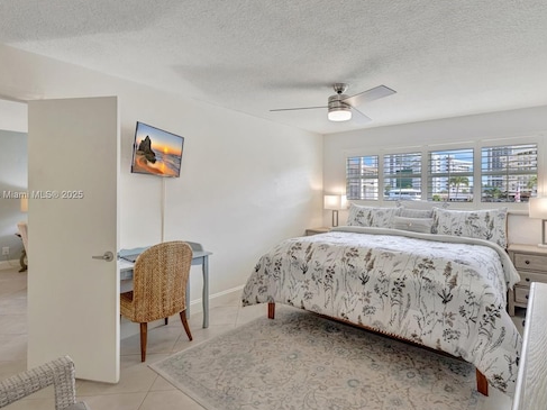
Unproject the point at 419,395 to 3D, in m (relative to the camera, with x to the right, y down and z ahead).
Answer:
(0.96, 1.24, 1.99)

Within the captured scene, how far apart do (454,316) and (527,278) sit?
1.83 m

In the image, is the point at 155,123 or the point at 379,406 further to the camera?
the point at 155,123

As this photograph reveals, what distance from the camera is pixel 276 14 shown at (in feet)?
6.01

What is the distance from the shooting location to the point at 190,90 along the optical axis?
3285 mm

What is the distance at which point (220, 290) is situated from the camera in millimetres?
4017

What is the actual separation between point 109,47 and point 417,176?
4086 mm

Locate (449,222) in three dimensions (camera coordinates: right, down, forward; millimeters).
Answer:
(2106, 213, 3545)

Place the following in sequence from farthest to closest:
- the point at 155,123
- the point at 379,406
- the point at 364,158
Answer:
the point at 364,158 > the point at 155,123 > the point at 379,406

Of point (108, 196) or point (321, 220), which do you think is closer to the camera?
point (108, 196)

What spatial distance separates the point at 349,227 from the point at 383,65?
6.62 ft

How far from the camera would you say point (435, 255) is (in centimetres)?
245

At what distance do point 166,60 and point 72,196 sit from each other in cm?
126

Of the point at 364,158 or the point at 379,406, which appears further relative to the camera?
the point at 364,158

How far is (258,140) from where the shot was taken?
4400 mm

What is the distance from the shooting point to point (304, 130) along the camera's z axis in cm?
519

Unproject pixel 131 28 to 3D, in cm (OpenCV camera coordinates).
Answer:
(-92, -116, 209)

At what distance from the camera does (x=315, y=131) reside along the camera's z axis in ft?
17.5

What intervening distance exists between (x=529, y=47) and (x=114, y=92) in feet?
11.3

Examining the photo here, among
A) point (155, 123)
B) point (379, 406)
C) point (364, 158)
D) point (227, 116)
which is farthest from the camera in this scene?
point (364, 158)

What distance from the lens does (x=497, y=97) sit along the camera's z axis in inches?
127

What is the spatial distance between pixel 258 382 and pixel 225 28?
2.40 meters

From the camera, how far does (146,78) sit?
299 centimetres
